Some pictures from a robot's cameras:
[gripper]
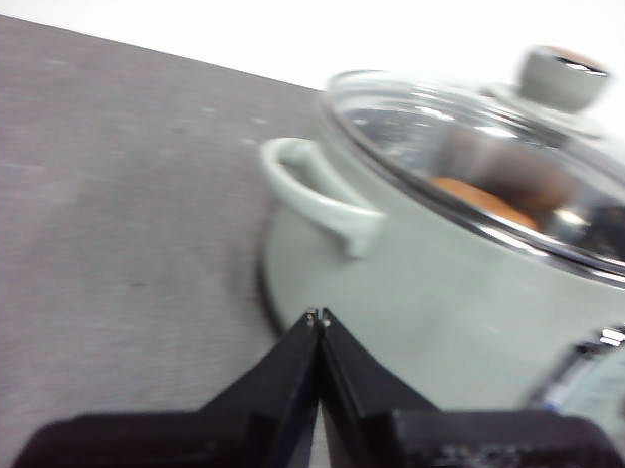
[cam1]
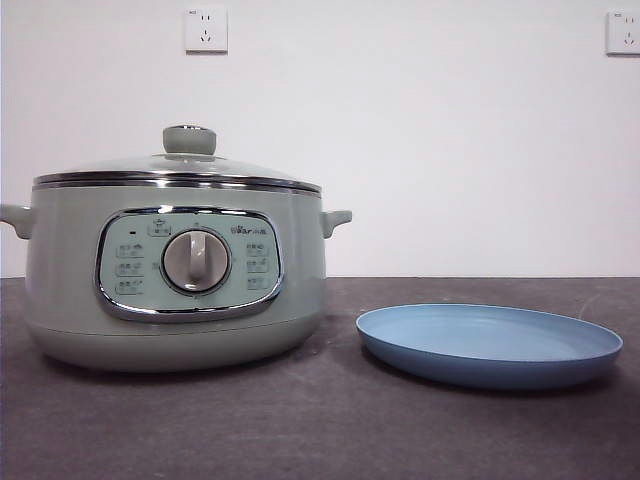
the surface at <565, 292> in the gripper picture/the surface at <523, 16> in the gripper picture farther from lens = The surface at <523, 16> in the gripper picture.
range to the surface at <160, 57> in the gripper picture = 670 millimeters.
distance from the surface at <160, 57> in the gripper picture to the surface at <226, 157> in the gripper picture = 299 millimeters.
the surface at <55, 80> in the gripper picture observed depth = 509 millimeters.
